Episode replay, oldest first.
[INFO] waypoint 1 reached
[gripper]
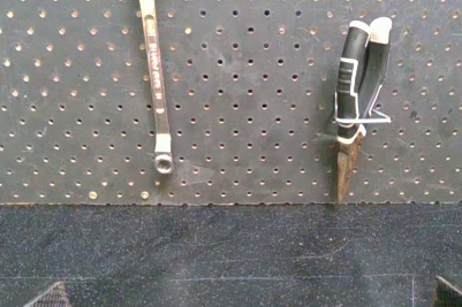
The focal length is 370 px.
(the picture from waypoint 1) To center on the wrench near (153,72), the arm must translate left.
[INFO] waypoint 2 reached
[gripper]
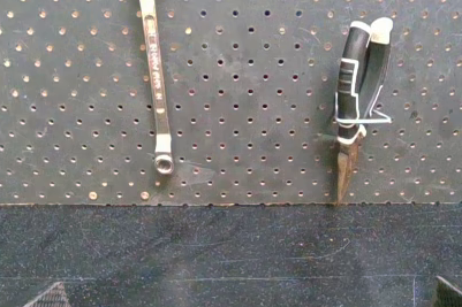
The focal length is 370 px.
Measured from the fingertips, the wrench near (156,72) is 10.0in away.
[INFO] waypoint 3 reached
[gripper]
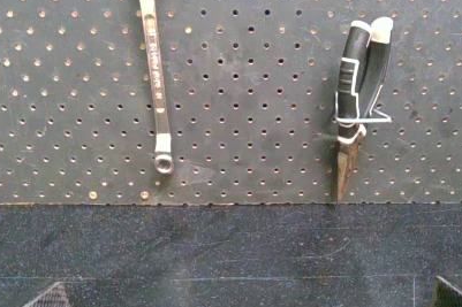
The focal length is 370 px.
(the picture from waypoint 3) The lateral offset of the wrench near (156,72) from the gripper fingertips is 3.4in left.
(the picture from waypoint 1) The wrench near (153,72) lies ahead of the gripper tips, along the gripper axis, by 9.4in.
